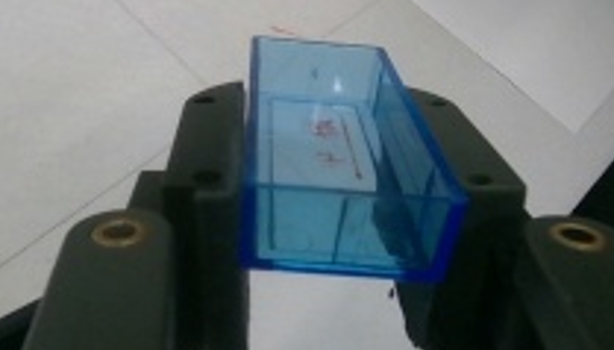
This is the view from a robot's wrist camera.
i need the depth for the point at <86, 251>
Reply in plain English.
In camera coordinates, the point at <86, 251> has a depth of 7.5 centimetres.

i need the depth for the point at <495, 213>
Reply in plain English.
In camera coordinates, the point at <495, 213> has a depth of 8.9 centimetres.

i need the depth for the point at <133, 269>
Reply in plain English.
In camera coordinates, the point at <133, 269> has a depth of 7.2 centimetres.

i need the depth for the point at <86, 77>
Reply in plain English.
In camera coordinates, the point at <86, 77> has a depth of 20.9 centimetres.

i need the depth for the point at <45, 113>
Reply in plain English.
In camera coordinates, the point at <45, 113> has a depth of 19.9 centimetres.

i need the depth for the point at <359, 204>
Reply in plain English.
In camera coordinates, the point at <359, 204> has a depth of 8.6 centimetres.

